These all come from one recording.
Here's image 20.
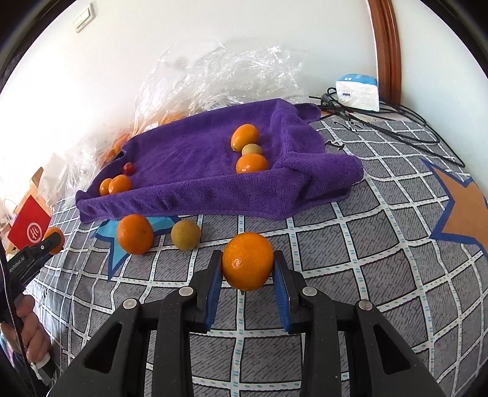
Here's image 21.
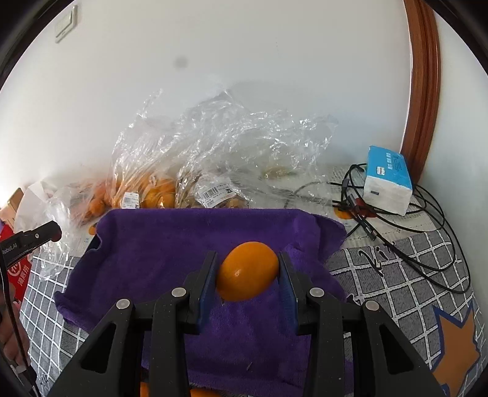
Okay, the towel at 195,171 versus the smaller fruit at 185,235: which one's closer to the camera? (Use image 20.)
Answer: That would be the smaller fruit.
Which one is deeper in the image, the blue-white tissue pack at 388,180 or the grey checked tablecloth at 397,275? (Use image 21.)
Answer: The more distant is the blue-white tissue pack.
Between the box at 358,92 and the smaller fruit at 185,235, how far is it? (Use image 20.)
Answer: 14.9 inches or so.
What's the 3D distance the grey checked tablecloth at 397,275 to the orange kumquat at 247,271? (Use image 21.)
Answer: Straight line: 8.7 inches.
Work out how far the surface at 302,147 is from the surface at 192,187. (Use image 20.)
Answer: It comes to 4.6 inches.
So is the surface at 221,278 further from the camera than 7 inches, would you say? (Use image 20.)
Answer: no
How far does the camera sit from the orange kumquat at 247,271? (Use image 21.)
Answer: 3.7 inches or so.
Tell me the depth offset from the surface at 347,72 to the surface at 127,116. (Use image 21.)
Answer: About 2.3 inches further away.
